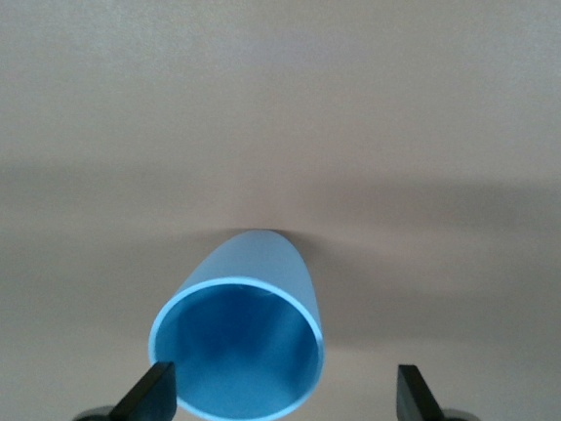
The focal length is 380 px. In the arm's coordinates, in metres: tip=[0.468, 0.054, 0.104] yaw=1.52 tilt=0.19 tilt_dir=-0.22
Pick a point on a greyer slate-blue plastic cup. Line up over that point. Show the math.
Greyer slate-blue plastic cup: at (239, 332)
Going straight down, the gripper lands at: (302, 273)
Offset right in the image ≈ -0.038 m
Offset up in the image ≈ -0.022 m
Image right, in the arm's axes = (cos(yaw), sin(yaw)) = (cos(1.52), sin(1.52)) = (0.051, 0.999)
Image up, in the arm's axes = (-sin(yaw), cos(yaw)) = (-0.999, 0.051)
Move = offset right · image right + offset up · image up = -0.038 · (0.051, 0.999) + (-0.022) · (-0.999, 0.051) = (0.020, -0.039) m
Goal = tip + move = (0.468, 0.054) + (0.020, -0.039) = (0.488, 0.015) m
Distance to move = √(0.020² + (-0.039)²) = 0.044 m
Lined up to begin with (within 0.02 m)? 0.044 ≥ 0.02, so no
